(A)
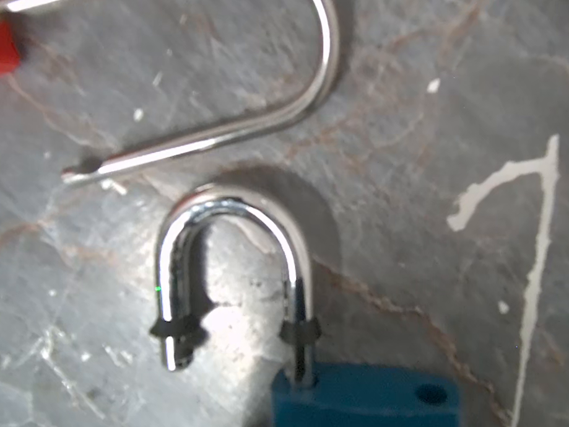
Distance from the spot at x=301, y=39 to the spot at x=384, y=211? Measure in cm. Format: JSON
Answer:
{"estimate_cm": 3.4}
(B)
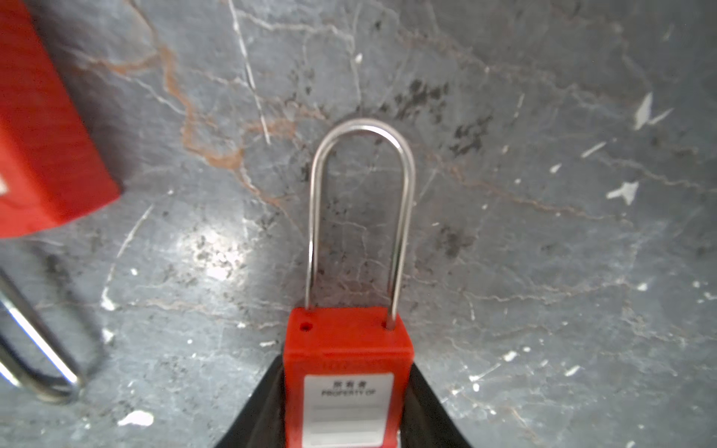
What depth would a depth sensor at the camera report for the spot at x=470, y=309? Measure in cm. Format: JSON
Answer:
{"estimate_cm": 9.8}
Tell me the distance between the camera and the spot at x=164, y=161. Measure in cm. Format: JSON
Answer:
{"estimate_cm": 6.9}
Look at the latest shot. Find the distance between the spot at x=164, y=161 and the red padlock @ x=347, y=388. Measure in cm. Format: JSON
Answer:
{"estimate_cm": 8.1}
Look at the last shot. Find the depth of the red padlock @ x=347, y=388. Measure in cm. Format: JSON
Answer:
{"estimate_cm": 7.6}
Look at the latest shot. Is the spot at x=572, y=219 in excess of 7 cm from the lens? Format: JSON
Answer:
{"estimate": true}
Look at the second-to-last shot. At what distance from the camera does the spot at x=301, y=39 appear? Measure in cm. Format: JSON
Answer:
{"estimate_cm": 7.9}
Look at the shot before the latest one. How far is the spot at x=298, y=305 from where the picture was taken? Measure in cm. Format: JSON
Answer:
{"estimate_cm": 8.2}
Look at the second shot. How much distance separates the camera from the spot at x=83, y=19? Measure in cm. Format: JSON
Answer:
{"estimate_cm": 5.7}
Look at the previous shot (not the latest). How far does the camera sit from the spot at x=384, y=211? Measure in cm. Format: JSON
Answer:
{"estimate_cm": 8.1}
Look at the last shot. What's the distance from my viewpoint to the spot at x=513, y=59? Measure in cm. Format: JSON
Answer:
{"estimate_cm": 7.0}
